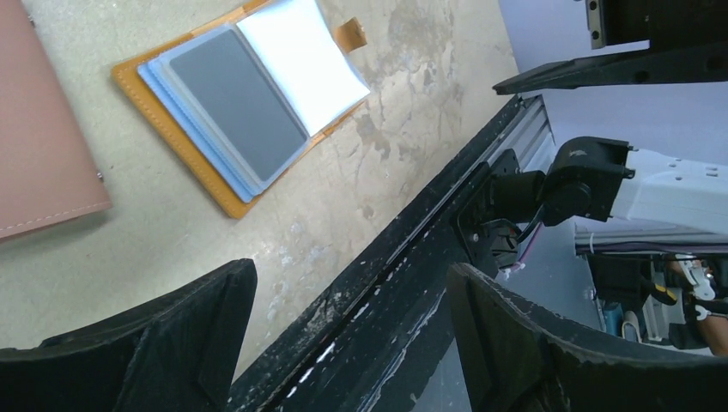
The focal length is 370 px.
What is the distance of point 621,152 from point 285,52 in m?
0.346

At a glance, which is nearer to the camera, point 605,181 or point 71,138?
point 71,138

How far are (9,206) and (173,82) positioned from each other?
97mm

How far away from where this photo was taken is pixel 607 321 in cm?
81.1

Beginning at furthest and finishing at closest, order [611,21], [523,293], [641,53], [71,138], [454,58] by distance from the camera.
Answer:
[523,293] > [454,58] > [611,21] > [641,53] > [71,138]

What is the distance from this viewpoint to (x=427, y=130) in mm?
406

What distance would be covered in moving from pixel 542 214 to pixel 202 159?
35.4 centimetres

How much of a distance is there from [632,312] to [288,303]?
0.887 metres

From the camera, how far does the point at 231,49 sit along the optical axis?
0.756ft

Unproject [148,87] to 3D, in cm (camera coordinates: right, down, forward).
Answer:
(-12.0, -6.6, 20.0)

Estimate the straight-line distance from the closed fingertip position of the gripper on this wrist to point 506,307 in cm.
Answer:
6.9

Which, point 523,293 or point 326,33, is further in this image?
point 523,293

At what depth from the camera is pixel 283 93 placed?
262 millimetres

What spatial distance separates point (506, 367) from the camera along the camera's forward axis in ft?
0.288

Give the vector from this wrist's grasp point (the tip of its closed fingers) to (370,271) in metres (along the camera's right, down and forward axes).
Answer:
(0.009, 0.031, 0.175)

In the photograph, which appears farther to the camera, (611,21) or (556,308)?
(556,308)

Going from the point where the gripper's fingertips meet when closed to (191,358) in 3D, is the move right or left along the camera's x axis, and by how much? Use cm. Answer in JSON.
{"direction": "left", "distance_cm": 3.8}

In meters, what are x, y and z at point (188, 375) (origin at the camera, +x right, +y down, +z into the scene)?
(-0.046, 0.042, 0.093)

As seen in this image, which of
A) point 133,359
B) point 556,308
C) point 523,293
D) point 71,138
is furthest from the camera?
point 556,308

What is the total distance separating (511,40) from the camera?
63.0 centimetres

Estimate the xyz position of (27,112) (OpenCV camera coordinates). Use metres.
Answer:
(-0.143, -0.040, 0.153)

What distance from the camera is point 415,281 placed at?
1.179 ft

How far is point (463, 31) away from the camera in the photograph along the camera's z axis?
1.596 feet

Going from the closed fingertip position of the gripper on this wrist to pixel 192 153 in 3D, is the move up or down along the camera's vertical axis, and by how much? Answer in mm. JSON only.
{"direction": "up", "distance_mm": 56}

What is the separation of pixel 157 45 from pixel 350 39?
13.8cm

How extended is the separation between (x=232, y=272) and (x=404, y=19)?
0.360 metres

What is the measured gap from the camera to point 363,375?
11.78 inches
